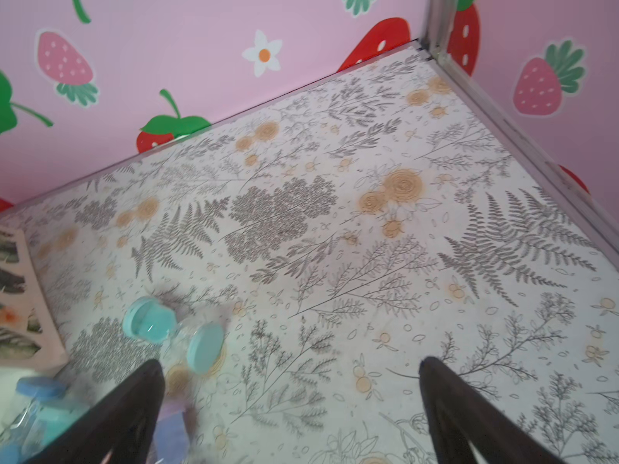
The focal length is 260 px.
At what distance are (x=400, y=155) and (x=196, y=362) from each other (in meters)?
0.319

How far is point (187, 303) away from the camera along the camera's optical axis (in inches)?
12.01

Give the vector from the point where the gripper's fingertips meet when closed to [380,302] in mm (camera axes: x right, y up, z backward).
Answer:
(76, -16, -171)

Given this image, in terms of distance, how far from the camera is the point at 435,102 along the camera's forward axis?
1.213 ft

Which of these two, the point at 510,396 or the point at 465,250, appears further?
the point at 465,250

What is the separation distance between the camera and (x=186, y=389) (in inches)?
10.36

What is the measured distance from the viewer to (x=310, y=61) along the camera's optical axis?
1.379 feet

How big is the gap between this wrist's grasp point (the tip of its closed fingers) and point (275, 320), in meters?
0.188

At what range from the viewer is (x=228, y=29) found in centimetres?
36.6

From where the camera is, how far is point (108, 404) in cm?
6.8

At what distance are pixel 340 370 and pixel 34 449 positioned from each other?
0.332 metres

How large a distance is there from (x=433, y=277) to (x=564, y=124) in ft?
0.776

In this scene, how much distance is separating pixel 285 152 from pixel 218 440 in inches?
12.85

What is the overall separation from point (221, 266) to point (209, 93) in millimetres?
291

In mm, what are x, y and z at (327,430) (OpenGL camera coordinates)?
(14, -160, -229)

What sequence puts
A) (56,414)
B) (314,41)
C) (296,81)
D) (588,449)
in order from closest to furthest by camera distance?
1. (588,449)
2. (56,414)
3. (314,41)
4. (296,81)

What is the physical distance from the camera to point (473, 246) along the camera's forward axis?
27.6 cm

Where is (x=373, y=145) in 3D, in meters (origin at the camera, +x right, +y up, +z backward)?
(0.085, 0.108, -0.356)

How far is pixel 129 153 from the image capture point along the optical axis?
474 millimetres

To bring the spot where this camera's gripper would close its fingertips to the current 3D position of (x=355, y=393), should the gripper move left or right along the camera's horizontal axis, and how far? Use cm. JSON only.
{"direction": "right", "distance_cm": 4.7}

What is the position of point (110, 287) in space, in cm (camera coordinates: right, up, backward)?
(-27.3, -7.1, -33.6)

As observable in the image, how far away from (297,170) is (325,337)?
20.7 cm

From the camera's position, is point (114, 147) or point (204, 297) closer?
point (204, 297)

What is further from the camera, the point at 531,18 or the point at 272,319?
the point at 531,18

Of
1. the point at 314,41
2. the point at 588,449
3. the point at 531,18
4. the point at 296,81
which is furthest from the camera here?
the point at 296,81

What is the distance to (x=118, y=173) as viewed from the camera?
0.440m

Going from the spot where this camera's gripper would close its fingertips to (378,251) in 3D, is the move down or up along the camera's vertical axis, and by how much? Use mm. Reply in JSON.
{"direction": "up", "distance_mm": 29}
